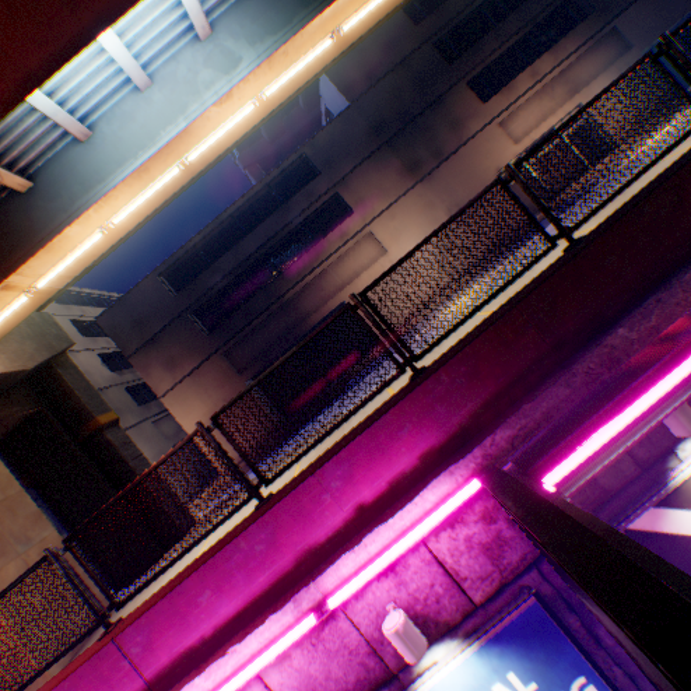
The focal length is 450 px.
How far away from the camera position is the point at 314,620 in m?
4.97

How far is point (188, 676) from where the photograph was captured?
17.3 ft

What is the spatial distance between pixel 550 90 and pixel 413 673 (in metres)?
29.7

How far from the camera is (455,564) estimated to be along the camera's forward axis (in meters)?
5.25

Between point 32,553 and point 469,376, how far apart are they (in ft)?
42.8

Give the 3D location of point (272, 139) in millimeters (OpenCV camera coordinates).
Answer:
(-8196, -22986, 47976)

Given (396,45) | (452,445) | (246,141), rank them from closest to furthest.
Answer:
1. (452,445)
2. (396,45)
3. (246,141)

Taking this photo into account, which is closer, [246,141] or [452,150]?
[452,150]

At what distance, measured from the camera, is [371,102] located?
995 inches

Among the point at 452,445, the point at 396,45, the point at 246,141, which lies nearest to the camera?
the point at 452,445

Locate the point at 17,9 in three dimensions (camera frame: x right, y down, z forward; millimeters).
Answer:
(-4112, -4221, 5186)

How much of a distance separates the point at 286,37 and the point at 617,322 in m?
9.09

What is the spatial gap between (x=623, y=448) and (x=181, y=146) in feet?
33.8

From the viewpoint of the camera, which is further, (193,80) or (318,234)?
(318,234)

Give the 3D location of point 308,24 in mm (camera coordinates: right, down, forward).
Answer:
(-838, -7202, 9557)

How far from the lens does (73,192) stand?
9.64 m

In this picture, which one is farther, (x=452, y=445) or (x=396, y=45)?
(x=396, y=45)

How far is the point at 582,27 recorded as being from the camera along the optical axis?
995 inches

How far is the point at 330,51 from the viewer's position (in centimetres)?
1113

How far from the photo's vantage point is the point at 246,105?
10504 millimetres

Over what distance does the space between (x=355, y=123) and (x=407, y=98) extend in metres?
3.33

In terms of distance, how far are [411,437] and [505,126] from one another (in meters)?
26.2

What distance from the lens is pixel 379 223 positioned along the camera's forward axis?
25.6 meters
